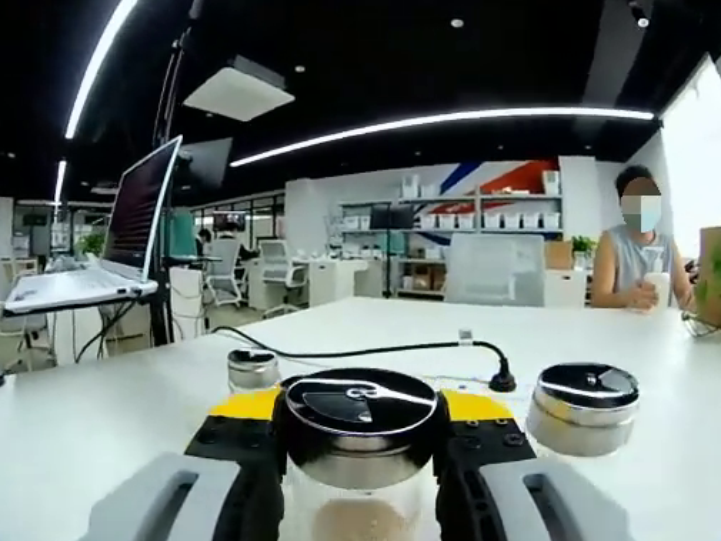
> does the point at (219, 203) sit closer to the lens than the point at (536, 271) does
no
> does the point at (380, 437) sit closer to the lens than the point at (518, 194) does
yes
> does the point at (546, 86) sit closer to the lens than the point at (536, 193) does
yes
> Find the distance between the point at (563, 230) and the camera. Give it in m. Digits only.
3.93
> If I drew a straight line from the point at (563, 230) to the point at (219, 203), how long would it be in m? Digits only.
6.04
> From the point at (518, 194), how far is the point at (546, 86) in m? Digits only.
1.97
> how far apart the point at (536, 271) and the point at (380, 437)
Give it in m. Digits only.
1.30
